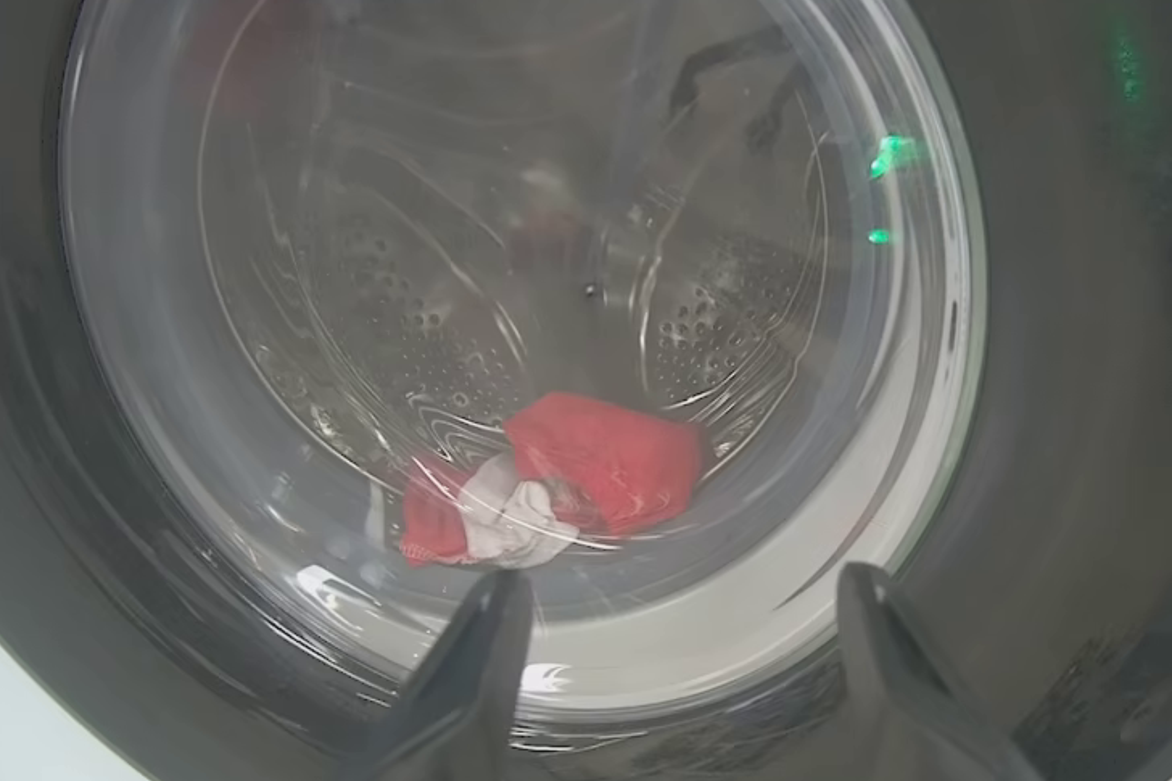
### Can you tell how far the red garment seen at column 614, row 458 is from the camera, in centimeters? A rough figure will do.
It's roughly 40 cm from the lens.

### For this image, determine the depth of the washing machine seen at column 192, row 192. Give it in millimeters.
294 mm or so.

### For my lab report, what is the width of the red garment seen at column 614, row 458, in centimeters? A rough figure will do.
7 cm

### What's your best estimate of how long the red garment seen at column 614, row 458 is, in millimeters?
I'd say 95 mm.

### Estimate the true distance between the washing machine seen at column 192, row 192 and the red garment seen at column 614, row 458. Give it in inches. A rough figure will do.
roughly 8 in

